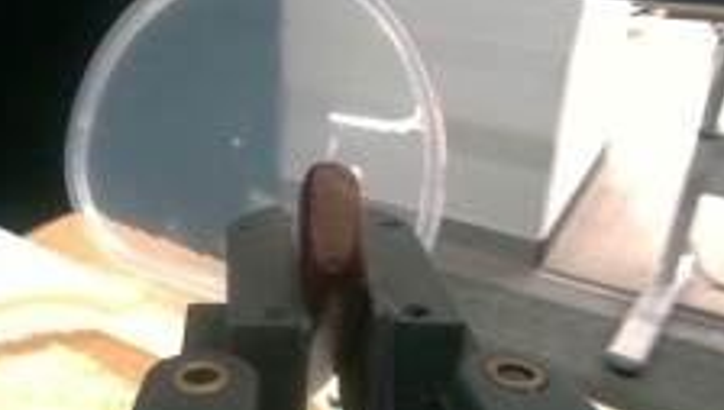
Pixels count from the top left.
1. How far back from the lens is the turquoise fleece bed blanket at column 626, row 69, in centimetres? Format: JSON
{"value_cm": null}
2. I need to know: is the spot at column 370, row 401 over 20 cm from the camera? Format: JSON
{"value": false}
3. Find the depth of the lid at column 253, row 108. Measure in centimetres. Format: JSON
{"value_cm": 26.0}
